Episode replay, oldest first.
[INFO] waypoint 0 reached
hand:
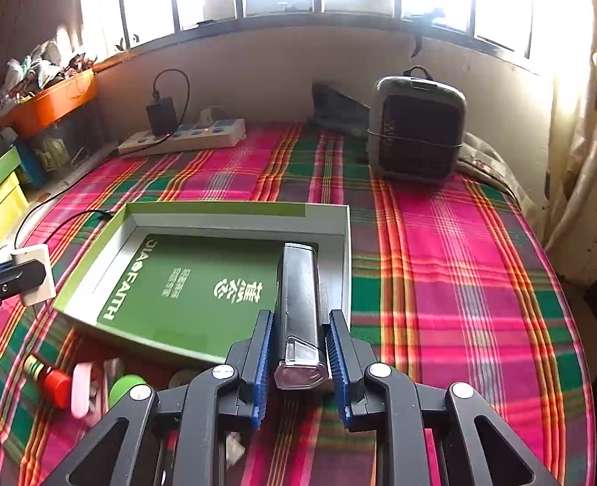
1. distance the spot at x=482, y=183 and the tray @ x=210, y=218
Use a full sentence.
The straight-line distance between the spot at x=482, y=183 and the tray @ x=210, y=218 is 0.381 metres.
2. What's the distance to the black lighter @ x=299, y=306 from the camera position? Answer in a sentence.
The distance from the camera to the black lighter @ x=299, y=306 comes out to 0.113 metres.
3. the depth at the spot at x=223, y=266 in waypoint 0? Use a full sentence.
The spot at x=223, y=266 in waypoint 0 sits 0.237 metres from the camera.
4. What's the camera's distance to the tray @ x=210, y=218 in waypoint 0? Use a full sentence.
The depth at the tray @ x=210, y=218 in waypoint 0 is 0.261 metres.
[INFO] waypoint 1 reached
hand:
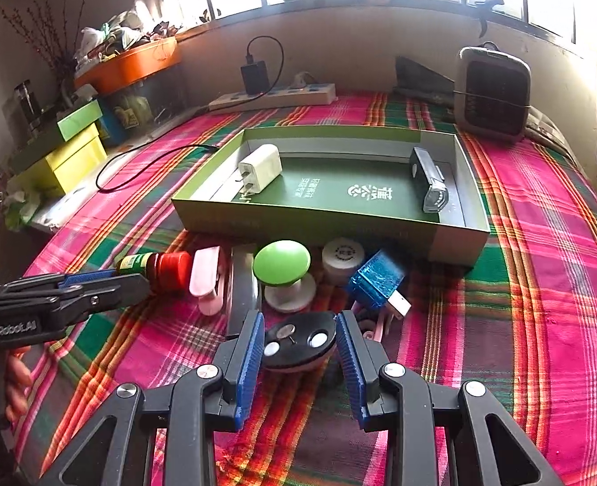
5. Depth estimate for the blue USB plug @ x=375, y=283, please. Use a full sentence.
The z-distance from the camera to the blue USB plug @ x=375, y=283 is 0.136 metres.
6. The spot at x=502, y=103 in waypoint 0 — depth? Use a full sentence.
Along the camera's viewing axis, the spot at x=502, y=103 in waypoint 0 is 0.366 metres out.
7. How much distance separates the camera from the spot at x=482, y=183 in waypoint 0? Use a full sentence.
The camera is separated from the spot at x=482, y=183 in waypoint 0 by 0.341 metres.
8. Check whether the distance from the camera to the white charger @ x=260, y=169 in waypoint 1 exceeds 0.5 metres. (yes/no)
No.
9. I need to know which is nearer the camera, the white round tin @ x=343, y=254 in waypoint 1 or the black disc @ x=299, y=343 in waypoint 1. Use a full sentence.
In the comparison between the white round tin @ x=343, y=254 in waypoint 1 and the black disc @ x=299, y=343 in waypoint 1, the closer to the camera is the black disc.
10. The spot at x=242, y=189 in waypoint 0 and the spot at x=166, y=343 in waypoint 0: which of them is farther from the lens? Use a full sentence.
Comparing how far the spot at x=242, y=189 in waypoint 0 and the spot at x=166, y=343 in waypoint 0 are from the camera, the farther is the spot at x=242, y=189 in waypoint 0.
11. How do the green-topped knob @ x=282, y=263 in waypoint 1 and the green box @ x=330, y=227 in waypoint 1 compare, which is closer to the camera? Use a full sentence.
Between the green box @ x=330, y=227 in waypoint 1 and the green-topped knob @ x=282, y=263 in waypoint 1, the nearer to the camera turns out to be the green-topped knob.
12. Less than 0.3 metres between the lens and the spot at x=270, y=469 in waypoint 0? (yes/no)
Yes.
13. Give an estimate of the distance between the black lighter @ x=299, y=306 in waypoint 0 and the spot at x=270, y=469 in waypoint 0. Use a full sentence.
Measured in 3D, the distance from the black lighter @ x=299, y=306 in waypoint 0 to the spot at x=270, y=469 in waypoint 0 is 0.109 metres.
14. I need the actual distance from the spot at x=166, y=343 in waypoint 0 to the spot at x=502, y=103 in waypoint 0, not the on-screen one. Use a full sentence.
A string stretched from the spot at x=166, y=343 in waypoint 0 to the spot at x=502, y=103 in waypoint 0 would measure 0.631 metres.
